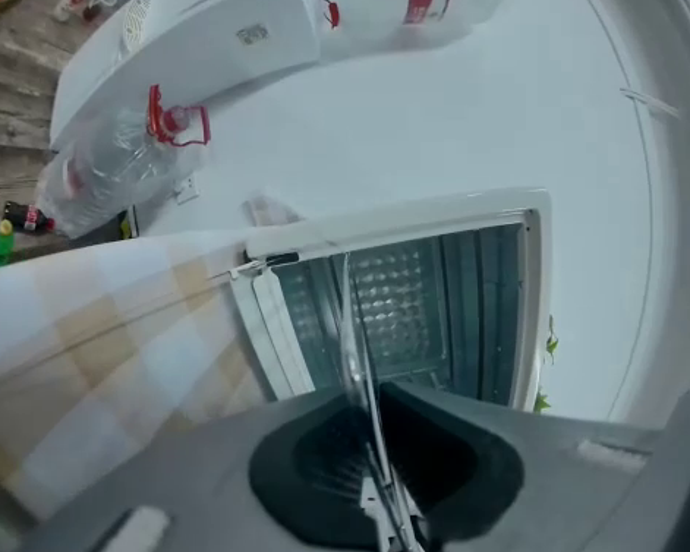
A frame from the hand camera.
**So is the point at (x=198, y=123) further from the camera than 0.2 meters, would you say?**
Yes

